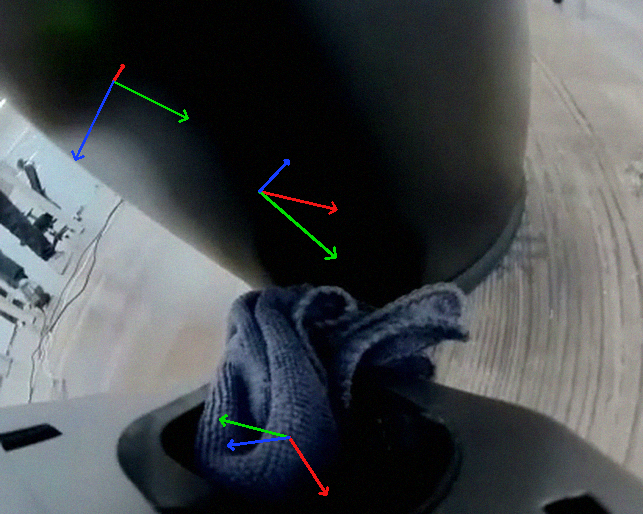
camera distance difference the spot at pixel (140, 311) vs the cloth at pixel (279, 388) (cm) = 17
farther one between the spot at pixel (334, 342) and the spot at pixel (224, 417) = spot at pixel (334, 342)
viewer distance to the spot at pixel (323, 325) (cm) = 9
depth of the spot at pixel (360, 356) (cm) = 8
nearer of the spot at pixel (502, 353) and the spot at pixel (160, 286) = spot at pixel (502, 353)
